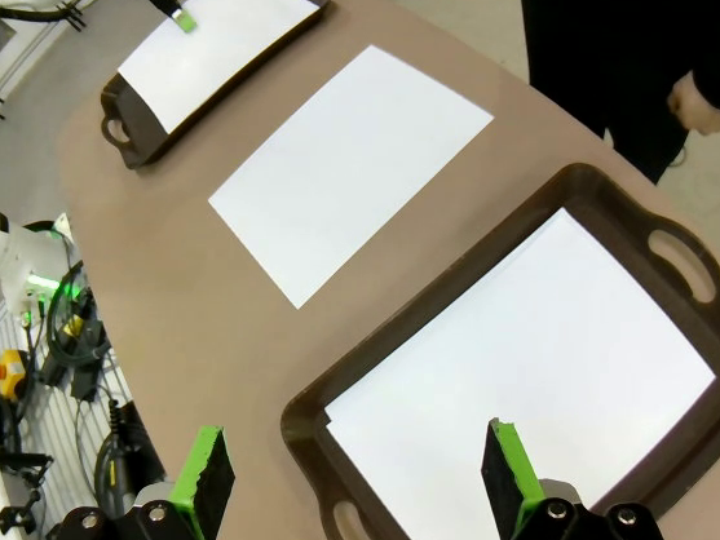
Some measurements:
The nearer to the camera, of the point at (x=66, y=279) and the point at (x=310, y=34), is the point at (x=310, y=34).
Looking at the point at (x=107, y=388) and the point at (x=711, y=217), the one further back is the point at (x=711, y=217).
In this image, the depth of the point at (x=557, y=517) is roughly 8.5 centimetres.
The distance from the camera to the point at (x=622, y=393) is 34.7 centimetres.
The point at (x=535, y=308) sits 39.7 centimetres from the camera.
